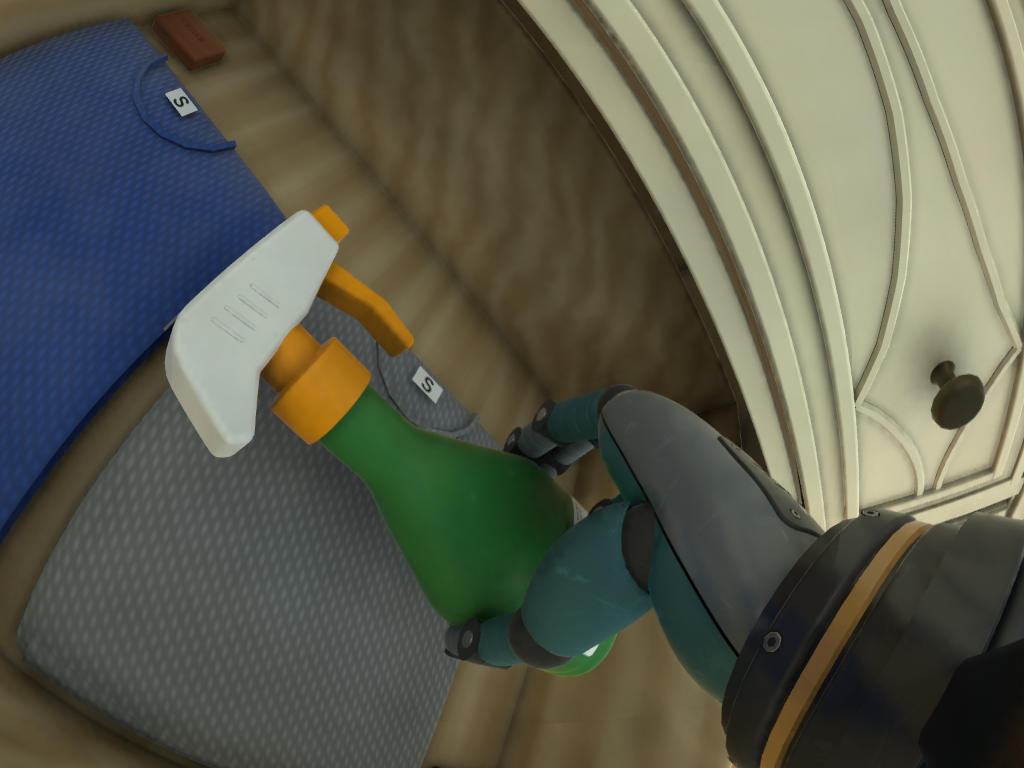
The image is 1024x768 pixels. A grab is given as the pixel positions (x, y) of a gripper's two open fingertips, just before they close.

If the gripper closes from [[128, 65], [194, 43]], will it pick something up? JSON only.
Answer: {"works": false, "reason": "finger_hits_object"}

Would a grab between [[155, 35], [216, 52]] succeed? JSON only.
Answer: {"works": false, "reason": "too_narrow"}

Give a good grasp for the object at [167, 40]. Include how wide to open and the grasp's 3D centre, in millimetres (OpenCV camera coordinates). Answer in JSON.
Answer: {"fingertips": [[150, 57], [216, 29]], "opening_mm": 82, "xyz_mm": [-266, -278, 200]}

